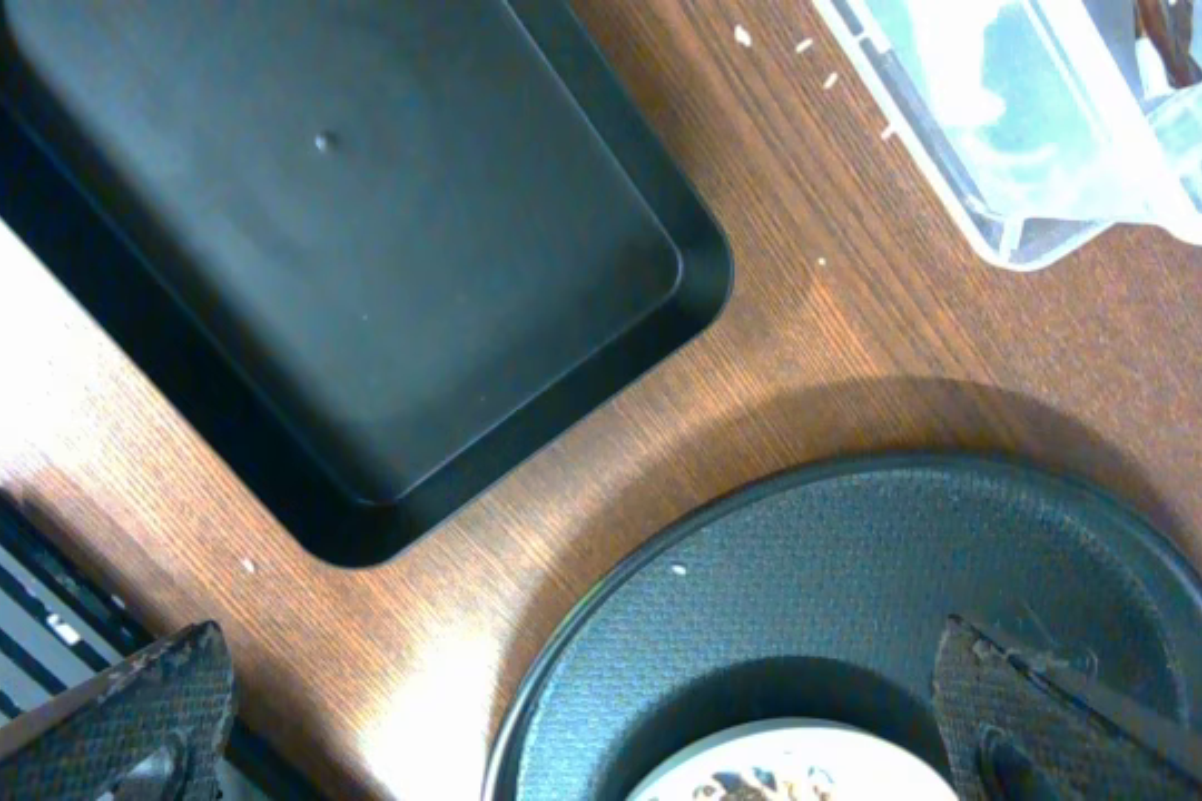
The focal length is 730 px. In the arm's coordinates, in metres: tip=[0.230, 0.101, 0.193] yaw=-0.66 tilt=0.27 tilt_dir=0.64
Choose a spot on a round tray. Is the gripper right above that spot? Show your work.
Round tray: pixel (769, 615)
Spot straight below the gripper: (550, 387)
Gap right in the picture ≈ 0.099 m
Gap up in the picture ≈ -0.106 m
Picture right, in the arm's axes = (cos(yaw), sin(yaw)) = (cos(-0.66), sin(-0.66)) = (0.790, -0.613)
Picture up, in the arm's axes = (-sin(yaw), cos(yaw)) = (0.613, 0.790)
Move = gap right × picture right + gap up × picture up = 0.099 × (0.790, -0.613) + (-0.106) × (0.613, 0.790) = (0.013, -0.144) m
Goal = tip + move = (0.230, 0.101) + (0.013, -0.144) = (0.243, -0.043) m
Distance to move = √(0.013² + (-0.144)²) = 0.145 m
Lined up (within 0.02 m)? 0.145 ≥ 0.02, so no
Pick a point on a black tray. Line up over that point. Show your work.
Black tray: pixel (352, 199)
Spot straight below the gripper: (550, 387)
Gap right in the picture ≈ -0.076 m
Gap up in the picture ≈ 0.074 m
Picture right, in the arm's axes = (cos(yaw), sin(yaw)) = (cos(-0.66), sin(-0.66)) = (0.790, -0.613)
Picture up, in the arm's axes = (-sin(yaw), cos(yaw)) = (0.613, 0.790)
Move = gap right × picture right + gap up × picture up = -0.076 × (0.790, -0.613) + 0.074 × (0.613, 0.790) = (-0.015, 0.105) m
Goal = tip + move = (0.230, 0.101) + (-0.015, 0.105) = (0.215, 0.206) m
Distance to move = √((-0.015)² + 0.105²) = 0.106 m
Lined up already (within 0.02 m)? 0.106 ≥ 0.02, so no
